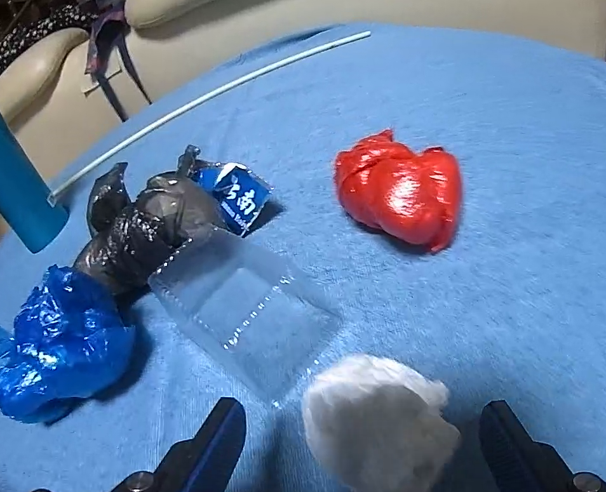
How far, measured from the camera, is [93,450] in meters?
0.16

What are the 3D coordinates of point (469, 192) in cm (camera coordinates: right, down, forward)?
(9.4, -3.3, 21.0)

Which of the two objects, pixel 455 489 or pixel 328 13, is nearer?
pixel 455 489

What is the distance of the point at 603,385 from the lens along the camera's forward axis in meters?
0.11

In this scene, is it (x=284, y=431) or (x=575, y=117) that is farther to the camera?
(x=575, y=117)

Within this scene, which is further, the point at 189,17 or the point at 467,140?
the point at 189,17

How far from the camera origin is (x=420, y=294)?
17.0 centimetres

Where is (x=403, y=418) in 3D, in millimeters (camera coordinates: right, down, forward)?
(31, 54, 111)

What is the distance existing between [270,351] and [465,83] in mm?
302

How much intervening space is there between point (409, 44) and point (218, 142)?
287 mm

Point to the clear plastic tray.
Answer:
(251, 313)

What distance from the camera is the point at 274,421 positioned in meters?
0.15

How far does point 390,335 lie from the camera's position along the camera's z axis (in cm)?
16.0

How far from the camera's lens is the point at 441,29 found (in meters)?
0.50

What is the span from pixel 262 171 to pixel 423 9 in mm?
474

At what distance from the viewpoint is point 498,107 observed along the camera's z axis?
10.89 inches

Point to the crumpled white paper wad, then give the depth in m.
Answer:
(378, 434), 0.111 m

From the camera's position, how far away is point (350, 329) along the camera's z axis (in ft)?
0.55

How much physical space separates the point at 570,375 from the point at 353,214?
0.433ft
